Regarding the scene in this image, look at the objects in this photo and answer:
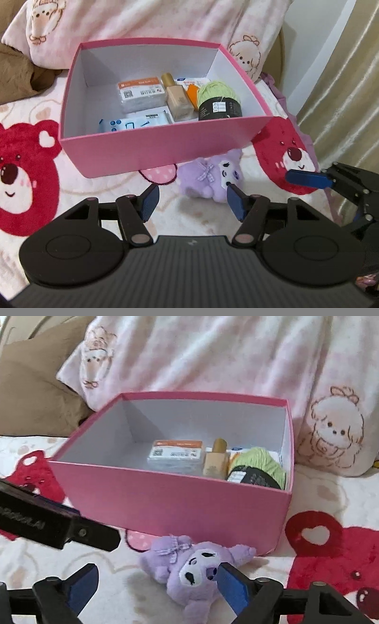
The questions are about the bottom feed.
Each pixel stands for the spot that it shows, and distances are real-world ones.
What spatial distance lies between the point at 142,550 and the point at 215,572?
0.343 feet

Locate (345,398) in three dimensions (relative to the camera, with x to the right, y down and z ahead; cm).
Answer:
(24.0, -11.9, 32.8)

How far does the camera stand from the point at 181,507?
26.3 cm

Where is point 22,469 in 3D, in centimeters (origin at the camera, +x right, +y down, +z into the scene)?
(-36.5, -1.4, 47.6)

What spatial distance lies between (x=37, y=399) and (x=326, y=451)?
2.147 feet

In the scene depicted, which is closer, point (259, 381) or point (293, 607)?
point (293, 607)

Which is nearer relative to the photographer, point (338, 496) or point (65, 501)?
point (338, 496)

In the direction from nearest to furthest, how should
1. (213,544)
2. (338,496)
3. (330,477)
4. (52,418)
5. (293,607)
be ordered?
(293,607), (213,544), (338,496), (330,477), (52,418)

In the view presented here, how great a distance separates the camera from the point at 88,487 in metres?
0.293

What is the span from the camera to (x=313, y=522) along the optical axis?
0.979 ft

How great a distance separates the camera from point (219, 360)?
40.8 centimetres

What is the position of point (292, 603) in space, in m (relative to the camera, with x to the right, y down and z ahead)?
(0.039, 0.046, 0.077)

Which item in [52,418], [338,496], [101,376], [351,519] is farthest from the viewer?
[52,418]

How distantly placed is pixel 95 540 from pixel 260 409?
30.9 cm

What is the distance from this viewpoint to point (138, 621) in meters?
0.220

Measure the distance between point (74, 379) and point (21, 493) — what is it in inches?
18.90

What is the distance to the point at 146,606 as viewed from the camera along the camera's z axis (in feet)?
0.768

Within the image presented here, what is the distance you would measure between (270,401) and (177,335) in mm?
202

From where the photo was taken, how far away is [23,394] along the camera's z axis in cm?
58.8

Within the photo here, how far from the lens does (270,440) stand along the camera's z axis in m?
0.402

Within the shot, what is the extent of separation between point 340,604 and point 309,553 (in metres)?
0.221

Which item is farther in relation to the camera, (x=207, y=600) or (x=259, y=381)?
(x=259, y=381)

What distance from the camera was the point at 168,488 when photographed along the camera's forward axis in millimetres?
250
